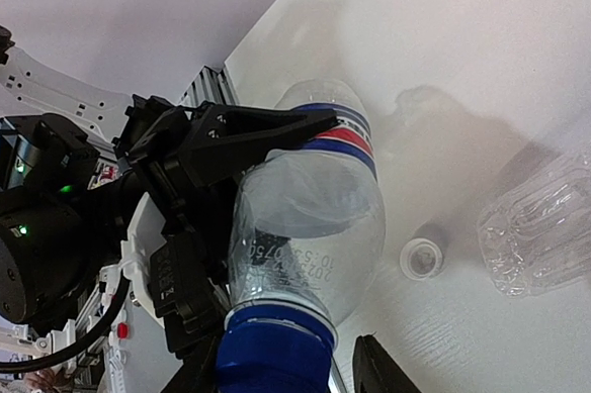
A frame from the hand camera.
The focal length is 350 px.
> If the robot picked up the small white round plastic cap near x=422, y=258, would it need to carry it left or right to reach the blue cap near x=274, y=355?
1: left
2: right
1: left
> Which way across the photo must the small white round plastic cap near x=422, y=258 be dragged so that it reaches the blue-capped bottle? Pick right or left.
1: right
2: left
2: left
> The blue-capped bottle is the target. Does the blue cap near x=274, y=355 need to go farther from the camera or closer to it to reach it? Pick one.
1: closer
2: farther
2: farther
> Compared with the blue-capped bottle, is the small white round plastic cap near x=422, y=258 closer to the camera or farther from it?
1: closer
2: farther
2: farther
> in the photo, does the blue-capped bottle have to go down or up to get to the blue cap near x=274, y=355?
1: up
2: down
2: down
